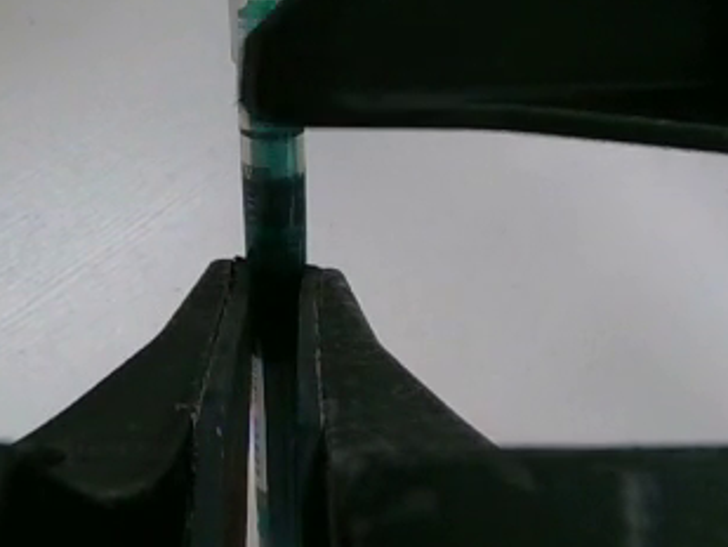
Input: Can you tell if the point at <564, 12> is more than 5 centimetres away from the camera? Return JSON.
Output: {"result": true}
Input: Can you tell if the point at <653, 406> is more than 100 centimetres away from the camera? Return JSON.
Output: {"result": false}
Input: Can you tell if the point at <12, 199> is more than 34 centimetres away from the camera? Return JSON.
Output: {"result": true}
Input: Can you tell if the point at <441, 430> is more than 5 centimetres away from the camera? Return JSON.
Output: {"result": true}
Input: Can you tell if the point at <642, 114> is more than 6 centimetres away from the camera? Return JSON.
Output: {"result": true}
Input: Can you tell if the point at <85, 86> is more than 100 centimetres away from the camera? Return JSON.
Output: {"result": false}
